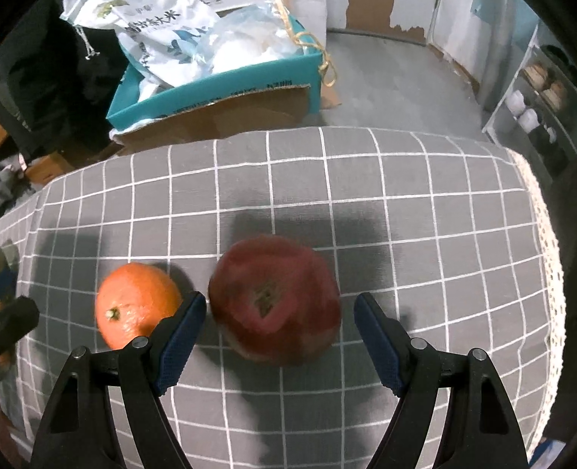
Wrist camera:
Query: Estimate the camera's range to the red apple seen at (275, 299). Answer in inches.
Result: Approximately 3.5 inches.
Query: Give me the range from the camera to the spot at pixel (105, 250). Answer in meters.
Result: Approximately 0.161 meters.
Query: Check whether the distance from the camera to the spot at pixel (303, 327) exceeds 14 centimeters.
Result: no
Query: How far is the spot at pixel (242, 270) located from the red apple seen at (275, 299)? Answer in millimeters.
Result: Estimated: 19 millimeters.
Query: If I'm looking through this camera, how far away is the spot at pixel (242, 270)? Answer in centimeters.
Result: 9.7 centimeters, roughly.
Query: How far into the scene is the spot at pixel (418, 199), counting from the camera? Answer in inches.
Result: 6.1 inches, roughly.
